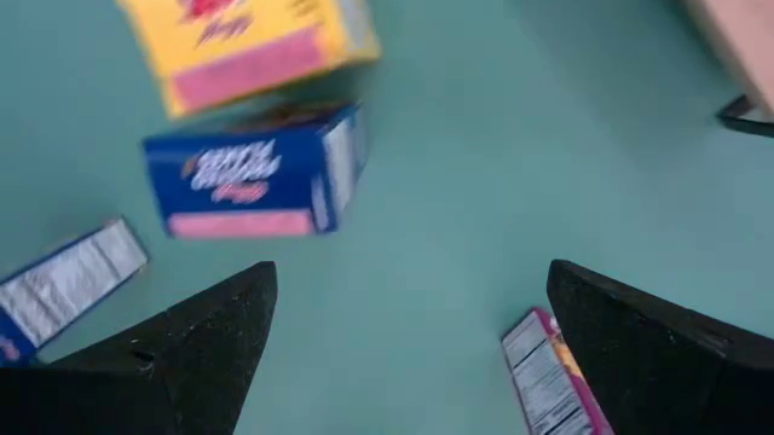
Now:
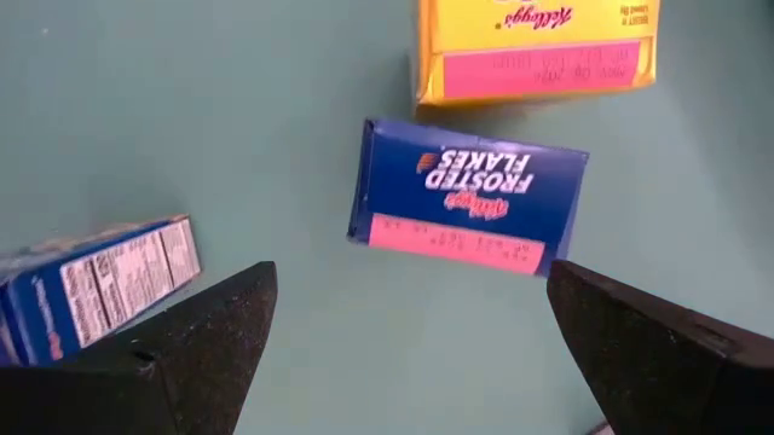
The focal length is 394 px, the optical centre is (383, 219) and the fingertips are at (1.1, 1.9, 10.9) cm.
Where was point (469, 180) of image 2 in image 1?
[227, 174]
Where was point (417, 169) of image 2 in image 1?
[182, 177]
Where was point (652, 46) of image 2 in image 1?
[334, 24]
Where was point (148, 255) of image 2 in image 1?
[84, 261]
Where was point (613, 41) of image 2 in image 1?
[295, 31]
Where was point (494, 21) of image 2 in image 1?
[190, 45]
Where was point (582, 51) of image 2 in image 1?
[274, 45]
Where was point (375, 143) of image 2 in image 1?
[151, 163]
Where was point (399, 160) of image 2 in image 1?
[169, 172]
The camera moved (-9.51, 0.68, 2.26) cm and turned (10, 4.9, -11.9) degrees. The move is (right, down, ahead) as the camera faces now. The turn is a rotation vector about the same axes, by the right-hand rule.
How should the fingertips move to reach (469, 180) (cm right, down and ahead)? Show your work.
Same point in image 1: (227, 174)
Lens distortion: small
Without the rotation = (227, 174) rotated by (-10, -4.9, 11.9) degrees = (195, 207)
Parallax in x = 195 − 469 = -274 px
Pixels from centre = 195 − 383 = -188 px
Depth = (focal length × move right − pixels from centre × move ahead) ÷ parallax = (394 × (-9.51) − (-188) × 2.26) ÷ (-274) = (-3746.94 − (-424.88)) ÷ (-274) = -3322.06 ÷ (-274) = 12.1 cm
Right of the camera = (x − centre x) × depth ÷ focal length = (469 − 383) × 12.1 ÷ 394 = 2.6 cm
Down from the camera = (y − centre y) × depth ÷ focal length = (180 − 219) × 12.1 ÷ 394 = -1.2 cm
Offset = (right, down, depth) − fingertips = (2.6, -1.2, 12.1) − (1.1, 1.9, 10.9) = (1.5, -3.1, 1.2) cm
Between the fingers? no
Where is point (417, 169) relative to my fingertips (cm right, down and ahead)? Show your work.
Same point in image 1: (182, 177)
Lens distortion: small
Without the rotation = (182, 177) rotated by (-10, -4.9, 11.9) degrees = (147, 200)
Parallax in x = 147 − 417 = -270 px
Pixels from centre = 147 − 383 = -236 px
Depth = (focal length × move right − pixels from centre × move ahead) ÷ parallax = (394 × (-9.51) − (-236) × 2.26) ÷ (-270) = (-3746.94 − (-533.36)) ÷ (-270) = -3213.58 ÷ (-270) = 11.9 cm
Right of the camera = (x − centre x) × depth ÷ focal length = (417 − 383) × 11.9 ÷ 394 = 1.0 cm
Down from the camera = (y − centre y) × depth ÷ focal length = (169 − 219) × 11.9 ÷ 394 = -1.5 cm
Offset = (right, down, depth) − fingertips = (1.0, -1.5, 11.9) − (1.1, 1.9, 10.9) = (-0.1, -3.4, 1.0) cm
Between the fingers? no
